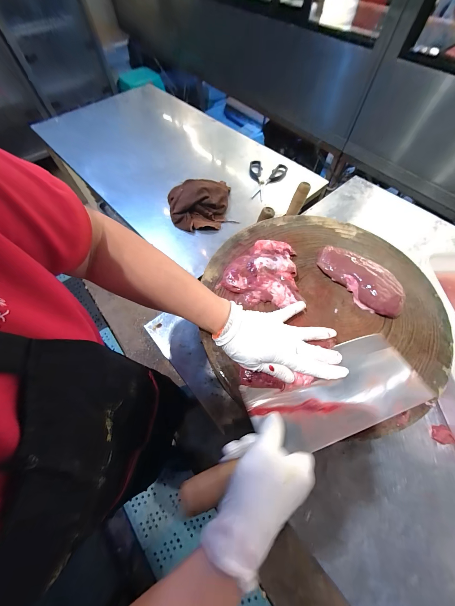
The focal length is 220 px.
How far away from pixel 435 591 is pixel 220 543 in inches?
13.69

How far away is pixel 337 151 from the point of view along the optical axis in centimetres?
113.8

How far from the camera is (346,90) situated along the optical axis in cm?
113.0

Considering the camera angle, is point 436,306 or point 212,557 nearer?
point 212,557

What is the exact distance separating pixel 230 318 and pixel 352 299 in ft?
0.766

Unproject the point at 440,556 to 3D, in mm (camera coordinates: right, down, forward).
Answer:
(294, 349, 303)

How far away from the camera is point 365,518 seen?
326 millimetres

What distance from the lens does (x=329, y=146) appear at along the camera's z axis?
116.4cm

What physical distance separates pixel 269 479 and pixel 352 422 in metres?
0.134

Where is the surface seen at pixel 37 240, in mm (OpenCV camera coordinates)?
(-164, -55, 191)

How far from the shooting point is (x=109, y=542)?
80.6cm

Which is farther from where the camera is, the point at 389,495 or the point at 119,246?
the point at 389,495

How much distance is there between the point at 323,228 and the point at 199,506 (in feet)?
1.607

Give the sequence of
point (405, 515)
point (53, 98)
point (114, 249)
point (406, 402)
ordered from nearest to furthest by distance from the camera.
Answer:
point (114, 249) → point (406, 402) → point (405, 515) → point (53, 98)

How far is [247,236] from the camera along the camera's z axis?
1.480 ft

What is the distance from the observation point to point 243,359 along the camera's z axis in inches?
11.51

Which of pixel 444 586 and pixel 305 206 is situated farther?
pixel 305 206

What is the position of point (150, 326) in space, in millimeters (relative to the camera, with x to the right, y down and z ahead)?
(-169, 50, 481)

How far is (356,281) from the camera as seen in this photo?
37.0cm

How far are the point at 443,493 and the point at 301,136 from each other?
1651mm

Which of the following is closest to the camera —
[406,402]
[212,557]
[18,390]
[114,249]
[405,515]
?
[18,390]

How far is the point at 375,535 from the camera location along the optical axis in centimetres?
31.7

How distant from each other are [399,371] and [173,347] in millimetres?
382
